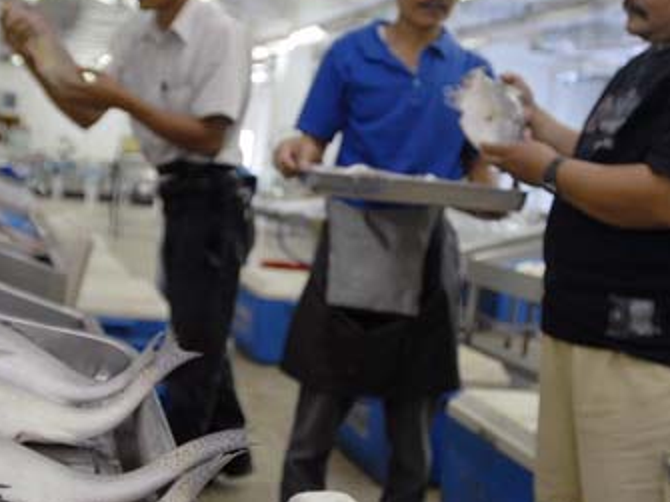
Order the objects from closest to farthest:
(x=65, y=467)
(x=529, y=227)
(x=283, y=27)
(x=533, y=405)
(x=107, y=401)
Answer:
(x=65, y=467) → (x=107, y=401) → (x=533, y=405) → (x=529, y=227) → (x=283, y=27)

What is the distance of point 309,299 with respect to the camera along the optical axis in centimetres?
221

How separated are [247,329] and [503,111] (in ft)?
12.0

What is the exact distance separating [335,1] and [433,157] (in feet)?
42.2

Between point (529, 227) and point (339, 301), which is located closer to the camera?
point (339, 301)

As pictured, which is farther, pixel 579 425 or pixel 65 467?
pixel 579 425

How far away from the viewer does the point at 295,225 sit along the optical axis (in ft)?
20.3

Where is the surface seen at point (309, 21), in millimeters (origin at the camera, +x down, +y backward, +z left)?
(-3857, -14938, 444)

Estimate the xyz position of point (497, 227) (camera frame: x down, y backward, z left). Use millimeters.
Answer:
(-179, -6747, -1218)

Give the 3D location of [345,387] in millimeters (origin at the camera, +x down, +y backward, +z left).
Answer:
(331, -2144, -24)

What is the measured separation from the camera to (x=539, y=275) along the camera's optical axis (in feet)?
13.7

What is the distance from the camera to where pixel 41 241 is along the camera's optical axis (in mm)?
2433

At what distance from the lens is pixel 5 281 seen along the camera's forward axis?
1.96m

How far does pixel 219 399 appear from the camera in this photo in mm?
3154

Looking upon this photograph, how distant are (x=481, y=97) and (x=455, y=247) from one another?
0.39 metres

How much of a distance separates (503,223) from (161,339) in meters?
6.11

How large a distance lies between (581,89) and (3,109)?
10169 mm

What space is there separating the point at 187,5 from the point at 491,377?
2.00 meters

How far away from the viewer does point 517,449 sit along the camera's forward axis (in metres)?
2.45

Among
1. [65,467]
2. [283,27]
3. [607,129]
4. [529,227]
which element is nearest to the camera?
[65,467]

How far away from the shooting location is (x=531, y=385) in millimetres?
4368

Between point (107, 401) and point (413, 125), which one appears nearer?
point (107, 401)

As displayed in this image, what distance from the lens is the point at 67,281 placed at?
206 cm
